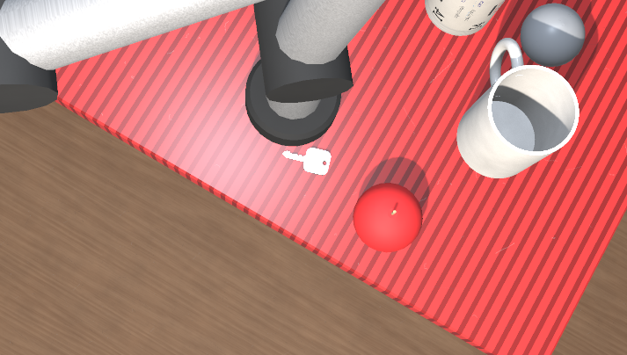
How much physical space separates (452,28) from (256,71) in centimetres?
18.6

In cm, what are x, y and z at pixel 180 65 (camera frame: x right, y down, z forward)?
(-12.0, -10.1, 84.9)

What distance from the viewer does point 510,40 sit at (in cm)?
78.3

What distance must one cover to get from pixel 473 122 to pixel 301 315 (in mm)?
1020

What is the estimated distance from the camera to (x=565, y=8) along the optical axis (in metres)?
0.831

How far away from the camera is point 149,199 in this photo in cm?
177.0

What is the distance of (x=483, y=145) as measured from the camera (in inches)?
30.96

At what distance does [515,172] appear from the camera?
2.721 ft

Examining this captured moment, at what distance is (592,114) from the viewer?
86.9 cm

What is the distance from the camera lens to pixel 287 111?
78.7 cm

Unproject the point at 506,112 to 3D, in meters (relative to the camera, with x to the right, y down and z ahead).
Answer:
(0.176, -0.060, 0.860)

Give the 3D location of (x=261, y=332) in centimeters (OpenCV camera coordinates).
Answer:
(-9.6, 28.8, 174.4)

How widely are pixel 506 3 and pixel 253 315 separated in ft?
3.301

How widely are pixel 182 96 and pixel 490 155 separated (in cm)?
27.7

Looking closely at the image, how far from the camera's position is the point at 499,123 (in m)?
0.857

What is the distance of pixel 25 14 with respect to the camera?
0.529 meters
